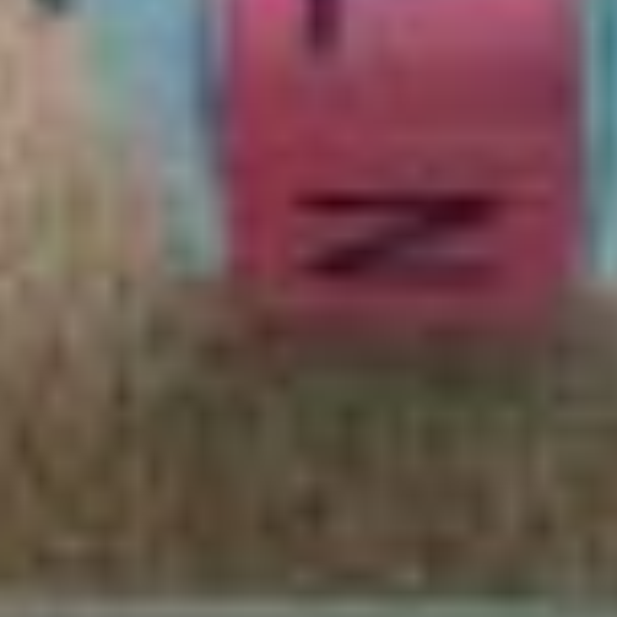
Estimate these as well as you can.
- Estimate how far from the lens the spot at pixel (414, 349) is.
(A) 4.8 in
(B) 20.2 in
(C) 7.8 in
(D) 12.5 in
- (C)
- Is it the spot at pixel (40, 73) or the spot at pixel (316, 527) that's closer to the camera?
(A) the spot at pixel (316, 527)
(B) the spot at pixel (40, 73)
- (A)
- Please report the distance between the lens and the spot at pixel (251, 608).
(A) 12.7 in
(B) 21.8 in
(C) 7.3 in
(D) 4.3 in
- (C)
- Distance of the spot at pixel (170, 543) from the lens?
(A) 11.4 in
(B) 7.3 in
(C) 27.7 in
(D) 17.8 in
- (B)
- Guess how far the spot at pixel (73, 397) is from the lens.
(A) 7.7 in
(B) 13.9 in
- (A)
